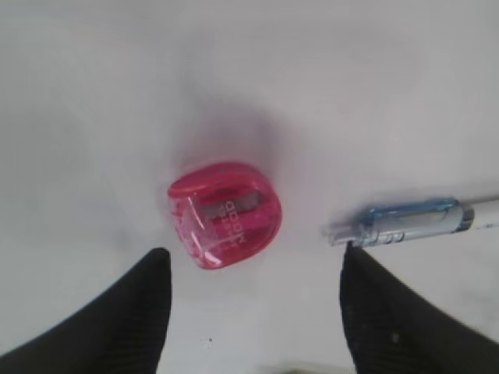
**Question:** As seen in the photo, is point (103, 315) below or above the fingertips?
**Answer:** Below

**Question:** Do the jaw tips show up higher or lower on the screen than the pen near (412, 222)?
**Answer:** Lower

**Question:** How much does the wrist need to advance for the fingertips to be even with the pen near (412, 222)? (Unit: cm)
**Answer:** About 4.4 centimeters

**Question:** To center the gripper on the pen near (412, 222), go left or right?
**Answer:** Right

